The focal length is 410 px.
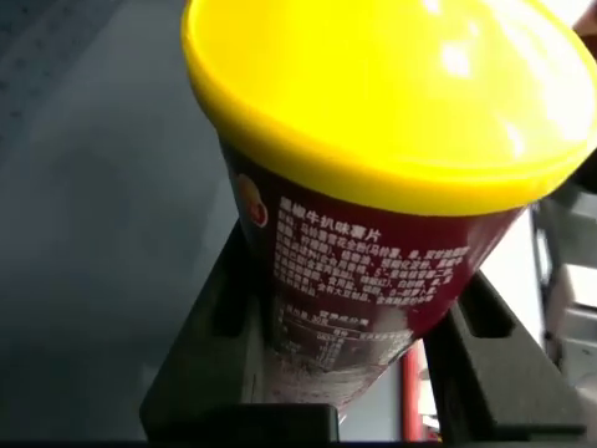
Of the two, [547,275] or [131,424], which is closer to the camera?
[131,424]

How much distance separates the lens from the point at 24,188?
284mm

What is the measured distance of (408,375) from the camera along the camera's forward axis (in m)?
0.246

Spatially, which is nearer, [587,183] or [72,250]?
[72,250]

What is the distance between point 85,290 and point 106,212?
0.194 feet

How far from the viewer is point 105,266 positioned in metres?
0.259

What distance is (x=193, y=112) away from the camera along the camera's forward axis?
354 mm

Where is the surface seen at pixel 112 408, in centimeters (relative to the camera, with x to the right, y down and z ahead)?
(-9.7, 9.7, 21.3)

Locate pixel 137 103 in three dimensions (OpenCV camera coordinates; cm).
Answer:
(-13.7, -10.1, 35.1)

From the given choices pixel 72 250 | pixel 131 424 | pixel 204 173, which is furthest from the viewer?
pixel 204 173

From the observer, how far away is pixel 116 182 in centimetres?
29.8

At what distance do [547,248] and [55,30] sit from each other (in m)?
0.561

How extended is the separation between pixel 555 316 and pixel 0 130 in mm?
549

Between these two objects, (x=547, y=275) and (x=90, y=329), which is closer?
(x=90, y=329)

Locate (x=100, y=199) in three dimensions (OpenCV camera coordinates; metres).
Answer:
(-0.138, -0.016, 0.287)

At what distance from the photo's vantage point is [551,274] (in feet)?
1.554

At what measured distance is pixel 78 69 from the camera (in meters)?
0.366

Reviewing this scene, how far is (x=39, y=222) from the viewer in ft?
0.886

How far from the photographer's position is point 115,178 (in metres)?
0.300

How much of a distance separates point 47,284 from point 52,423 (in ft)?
0.264

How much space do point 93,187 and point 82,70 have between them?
5.47 inches

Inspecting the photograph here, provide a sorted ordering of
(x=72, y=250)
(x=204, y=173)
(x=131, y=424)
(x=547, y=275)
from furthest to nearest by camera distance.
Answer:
(x=547, y=275)
(x=204, y=173)
(x=72, y=250)
(x=131, y=424)

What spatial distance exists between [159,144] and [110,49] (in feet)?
0.452
